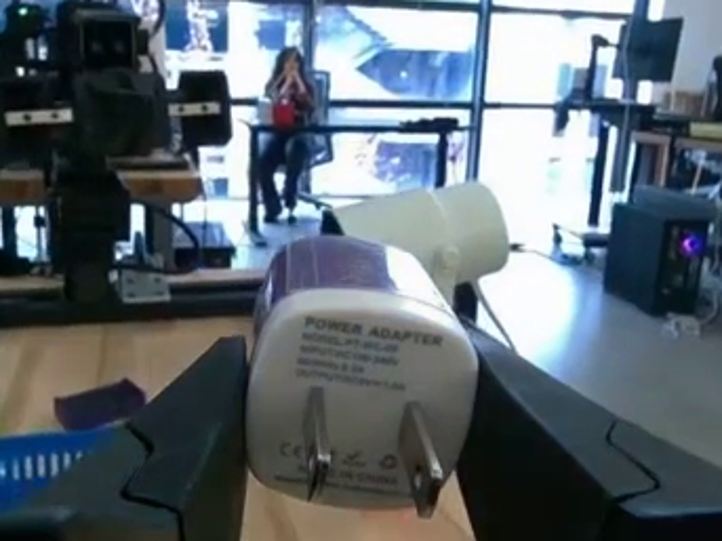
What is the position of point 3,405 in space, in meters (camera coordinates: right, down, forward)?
(-0.285, 0.107, 0.522)

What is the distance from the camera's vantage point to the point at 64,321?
68.9cm

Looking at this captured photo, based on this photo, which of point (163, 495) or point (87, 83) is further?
point (87, 83)

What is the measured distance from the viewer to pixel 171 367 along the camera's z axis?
2.005ft

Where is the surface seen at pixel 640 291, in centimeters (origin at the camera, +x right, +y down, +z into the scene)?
(131.8, 9.8, 339.6)

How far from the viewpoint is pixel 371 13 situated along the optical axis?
4236 mm

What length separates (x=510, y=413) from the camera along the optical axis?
0.082m

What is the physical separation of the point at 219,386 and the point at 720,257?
3.690m

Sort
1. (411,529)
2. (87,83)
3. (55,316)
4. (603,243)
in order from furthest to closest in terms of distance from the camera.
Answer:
(603,243), (55,316), (87,83), (411,529)

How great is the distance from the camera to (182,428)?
7.3 cm

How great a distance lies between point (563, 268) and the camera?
13.617ft

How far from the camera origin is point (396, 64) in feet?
14.241

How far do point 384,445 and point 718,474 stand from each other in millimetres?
40

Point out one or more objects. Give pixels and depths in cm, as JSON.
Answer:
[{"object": "adapter", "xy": [358, 371], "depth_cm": 9.0}]

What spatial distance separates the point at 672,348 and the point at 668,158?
42.67 inches

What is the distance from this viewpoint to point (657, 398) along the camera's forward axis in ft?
8.529

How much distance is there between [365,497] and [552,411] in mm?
30
